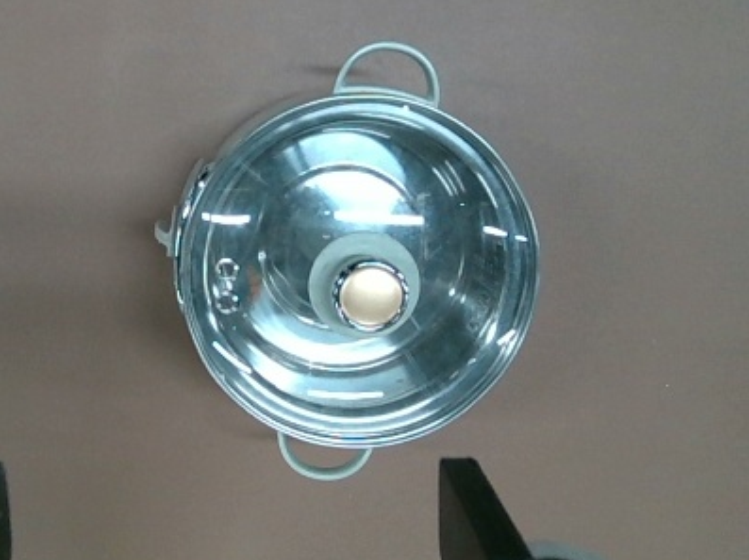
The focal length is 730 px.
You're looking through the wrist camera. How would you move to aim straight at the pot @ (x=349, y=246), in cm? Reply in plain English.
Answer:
6.0 cm right and 0.4 cm up.
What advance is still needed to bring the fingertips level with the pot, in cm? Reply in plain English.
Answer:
27.8 cm.
